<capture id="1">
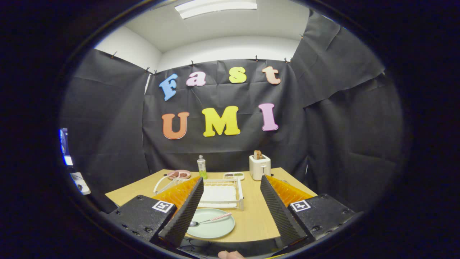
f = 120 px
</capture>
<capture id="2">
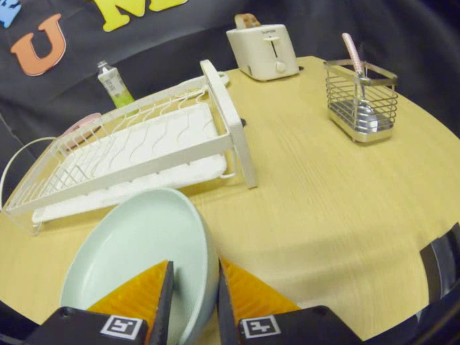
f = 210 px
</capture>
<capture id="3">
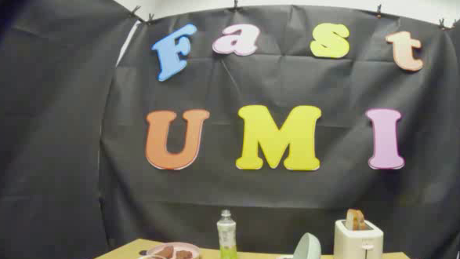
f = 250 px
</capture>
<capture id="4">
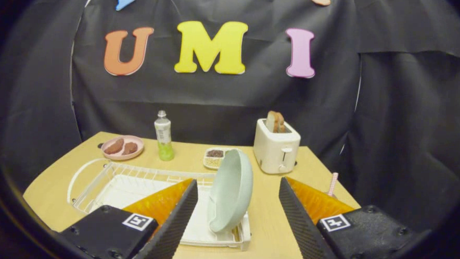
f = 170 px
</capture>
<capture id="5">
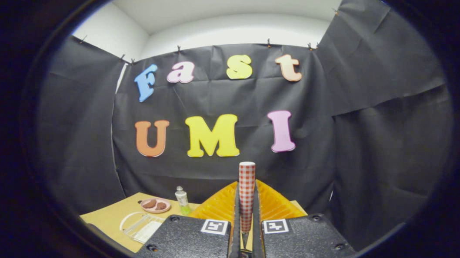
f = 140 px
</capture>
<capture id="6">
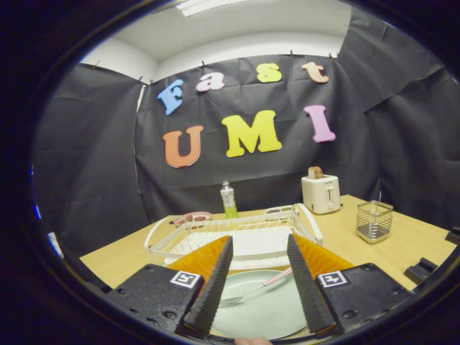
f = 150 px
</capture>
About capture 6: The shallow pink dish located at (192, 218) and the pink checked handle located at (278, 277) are 26 inches apart.
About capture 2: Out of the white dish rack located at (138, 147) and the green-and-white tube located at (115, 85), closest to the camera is the white dish rack.
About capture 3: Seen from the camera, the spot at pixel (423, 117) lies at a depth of 34 inches.
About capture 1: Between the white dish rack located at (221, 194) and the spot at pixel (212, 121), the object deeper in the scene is the spot at pixel (212, 121).
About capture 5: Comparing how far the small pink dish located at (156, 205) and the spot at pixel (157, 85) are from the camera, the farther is the spot at pixel (157, 85).
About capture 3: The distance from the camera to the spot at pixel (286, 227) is 36 inches.
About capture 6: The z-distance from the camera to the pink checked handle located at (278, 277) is 8 inches.
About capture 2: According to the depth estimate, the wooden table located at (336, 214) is 7 inches from the camera.
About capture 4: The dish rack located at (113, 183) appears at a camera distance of 16 inches.
